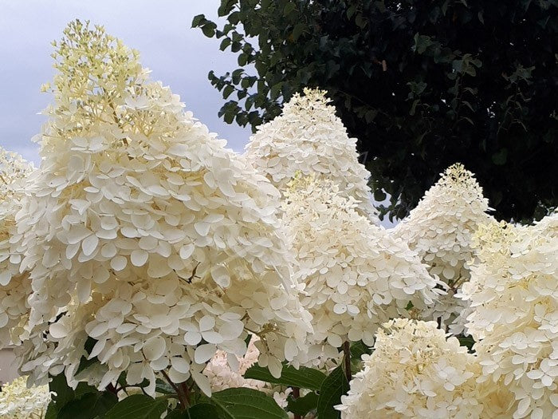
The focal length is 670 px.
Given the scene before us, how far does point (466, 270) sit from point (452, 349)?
694 mm

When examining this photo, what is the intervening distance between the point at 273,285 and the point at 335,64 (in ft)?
8.70

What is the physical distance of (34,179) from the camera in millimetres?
673

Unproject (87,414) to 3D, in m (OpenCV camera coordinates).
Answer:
(-0.20, 0.22, 0.71)

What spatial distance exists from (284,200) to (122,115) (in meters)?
0.47

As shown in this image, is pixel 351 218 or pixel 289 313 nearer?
pixel 289 313

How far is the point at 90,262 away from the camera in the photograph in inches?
23.5

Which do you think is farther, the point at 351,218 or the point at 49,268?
the point at 351,218

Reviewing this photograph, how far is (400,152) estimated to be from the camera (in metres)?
3.32

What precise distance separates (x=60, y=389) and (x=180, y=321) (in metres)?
0.26

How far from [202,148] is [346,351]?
0.42 m

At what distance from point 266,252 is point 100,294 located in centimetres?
17

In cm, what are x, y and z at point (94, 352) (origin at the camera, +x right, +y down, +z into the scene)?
(-16, 12, 59)

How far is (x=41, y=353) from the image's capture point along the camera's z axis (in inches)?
27.7

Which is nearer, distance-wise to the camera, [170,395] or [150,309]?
[150,309]

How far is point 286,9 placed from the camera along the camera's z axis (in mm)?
3281

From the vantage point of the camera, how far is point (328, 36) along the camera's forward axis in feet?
11.1

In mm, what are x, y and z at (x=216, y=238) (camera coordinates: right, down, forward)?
(-56, 26, 600)

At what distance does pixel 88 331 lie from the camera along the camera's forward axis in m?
0.61

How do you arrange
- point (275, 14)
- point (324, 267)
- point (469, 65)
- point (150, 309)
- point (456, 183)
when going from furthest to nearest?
point (275, 14) → point (469, 65) → point (456, 183) → point (324, 267) → point (150, 309)

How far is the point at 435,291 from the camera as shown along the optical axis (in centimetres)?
95

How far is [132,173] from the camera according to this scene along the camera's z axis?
61 cm

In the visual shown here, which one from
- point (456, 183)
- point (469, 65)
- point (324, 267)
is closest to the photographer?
point (324, 267)
